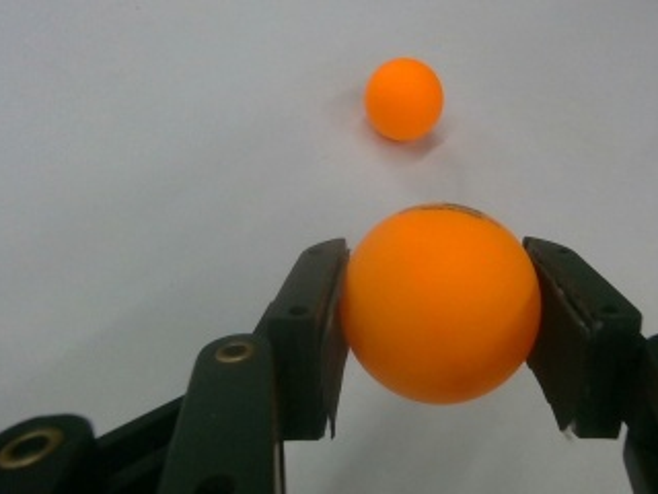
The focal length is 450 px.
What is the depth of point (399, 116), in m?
0.216
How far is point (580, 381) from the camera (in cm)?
7.0
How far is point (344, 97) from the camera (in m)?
0.247
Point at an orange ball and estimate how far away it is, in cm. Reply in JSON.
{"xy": [404, 87], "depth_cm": 21.0}
